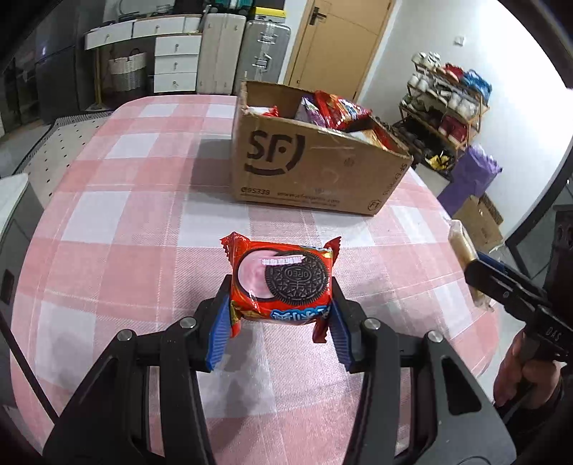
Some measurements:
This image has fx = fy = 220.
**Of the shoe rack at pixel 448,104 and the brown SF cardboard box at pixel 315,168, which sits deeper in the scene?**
The shoe rack

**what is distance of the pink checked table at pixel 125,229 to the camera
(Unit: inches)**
Approximately 7.5 inches

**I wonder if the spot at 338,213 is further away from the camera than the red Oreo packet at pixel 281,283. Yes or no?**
Yes

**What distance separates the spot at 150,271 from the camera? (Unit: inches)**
Approximately 6.8 inches

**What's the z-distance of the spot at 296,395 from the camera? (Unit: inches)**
Approximately 5.3 inches

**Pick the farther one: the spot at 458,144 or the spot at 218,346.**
The spot at 458,144

